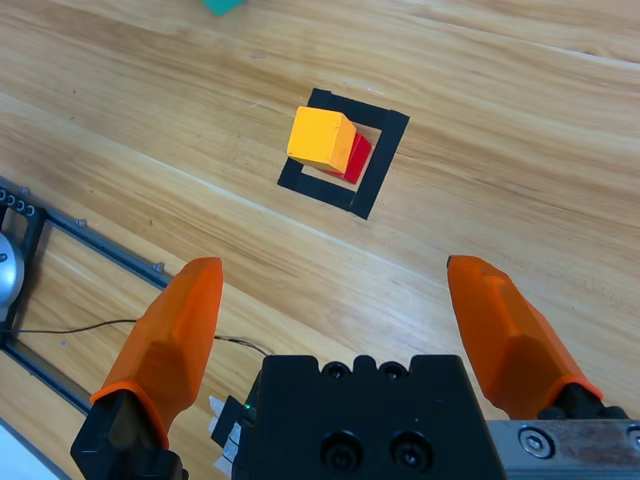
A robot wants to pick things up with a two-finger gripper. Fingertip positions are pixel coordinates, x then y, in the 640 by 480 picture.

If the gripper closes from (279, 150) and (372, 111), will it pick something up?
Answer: Yes

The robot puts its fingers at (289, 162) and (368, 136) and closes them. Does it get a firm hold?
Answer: Yes

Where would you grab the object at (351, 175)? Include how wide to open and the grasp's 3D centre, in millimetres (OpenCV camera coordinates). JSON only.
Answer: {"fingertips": [[283, 145], [372, 141]], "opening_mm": 80, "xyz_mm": [6, -89, 332]}

